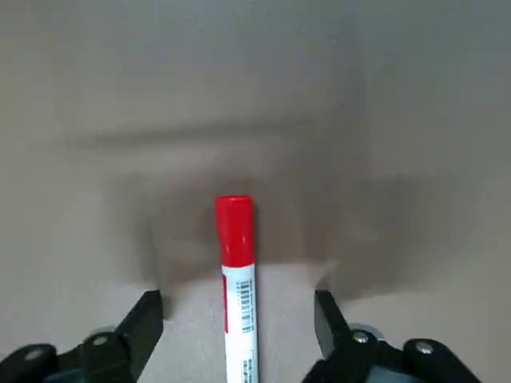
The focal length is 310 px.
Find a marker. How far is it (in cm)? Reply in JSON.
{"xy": [235, 263], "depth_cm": 13.3}
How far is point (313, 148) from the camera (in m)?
0.140
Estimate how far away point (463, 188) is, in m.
0.137
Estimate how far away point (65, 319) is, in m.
0.156
